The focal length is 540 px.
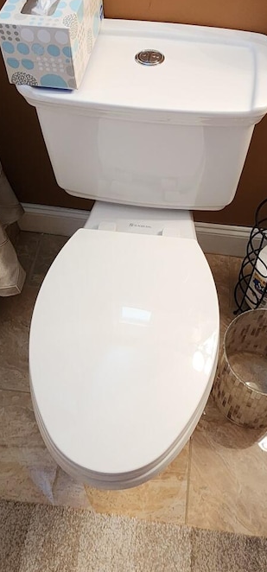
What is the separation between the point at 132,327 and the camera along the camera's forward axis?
3.12 ft

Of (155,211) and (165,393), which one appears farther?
(155,211)

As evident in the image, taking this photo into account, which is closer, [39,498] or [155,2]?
[155,2]

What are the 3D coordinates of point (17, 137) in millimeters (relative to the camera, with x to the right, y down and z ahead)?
(-283, -364, 1270)

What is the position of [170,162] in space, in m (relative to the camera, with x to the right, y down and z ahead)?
(0.07, -0.24, 0.99)

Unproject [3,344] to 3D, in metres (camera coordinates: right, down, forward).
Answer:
(-0.33, 0.14, 1.43)

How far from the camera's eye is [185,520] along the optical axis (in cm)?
122

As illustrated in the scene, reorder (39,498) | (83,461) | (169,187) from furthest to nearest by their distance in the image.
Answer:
(39,498) > (169,187) > (83,461)

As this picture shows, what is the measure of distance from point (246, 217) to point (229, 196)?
34cm

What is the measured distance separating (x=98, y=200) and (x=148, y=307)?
12.0 inches

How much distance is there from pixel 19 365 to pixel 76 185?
20.7 inches

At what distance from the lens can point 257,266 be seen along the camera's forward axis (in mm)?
1306

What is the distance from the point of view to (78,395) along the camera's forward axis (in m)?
0.91

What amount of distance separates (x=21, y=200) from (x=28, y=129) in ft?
0.93

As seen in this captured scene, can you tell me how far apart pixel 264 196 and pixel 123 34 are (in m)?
0.57

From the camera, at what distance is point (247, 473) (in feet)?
4.15

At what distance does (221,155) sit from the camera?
96 centimetres

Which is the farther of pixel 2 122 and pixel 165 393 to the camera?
pixel 2 122

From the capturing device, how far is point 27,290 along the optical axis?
150 centimetres

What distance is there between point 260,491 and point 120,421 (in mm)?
514

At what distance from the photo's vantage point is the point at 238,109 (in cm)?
85

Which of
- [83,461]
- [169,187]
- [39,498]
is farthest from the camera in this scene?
[39,498]

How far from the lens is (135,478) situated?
0.90 metres
